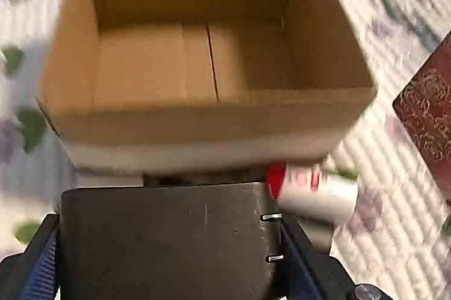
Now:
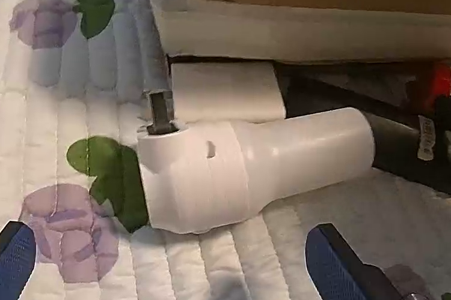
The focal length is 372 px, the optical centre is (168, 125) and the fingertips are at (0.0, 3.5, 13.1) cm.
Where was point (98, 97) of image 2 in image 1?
[32, 198]
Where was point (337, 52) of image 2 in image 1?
[195, 164]
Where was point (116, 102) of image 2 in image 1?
[43, 202]
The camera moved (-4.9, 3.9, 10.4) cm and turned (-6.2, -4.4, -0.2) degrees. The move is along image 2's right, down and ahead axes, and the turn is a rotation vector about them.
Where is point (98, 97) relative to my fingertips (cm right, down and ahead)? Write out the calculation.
Same point in image 1: (32, 198)
Lens distortion: too large to triangulate
Depth ≈ 17.2 cm
Right of the camera = (x − centre x) × depth / focal length = (98 − 168) × 17.2 / 372 = -3.2 cm
Down from the camera = (y − centre y) × depth / focal length = (97 − 125) × 17.2 / 372 = -1.3 cm
Offset = (right, down, depth) − fingertips = (-3.2, -1.3, 17.2) − (0.0, 3.5, 13.1) = (-3.2, -4.8, 4.1) cm
Between the fingers? no
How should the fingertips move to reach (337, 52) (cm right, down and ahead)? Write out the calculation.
Same point in image 1: (195, 164)
Lens distortion: too large to triangulate
Depth ≈ 16.4 cm
Right of the camera ≈ 8.2 cm
Down from the camera ≈ -3.6 cm
Offset = (right, down, depth) − fingertips = (8.2, -3.6, 16.4) − (0.0, 3.5, 13.1) = (8.2, -7.1, 3.3) cm
Between the fingers? no
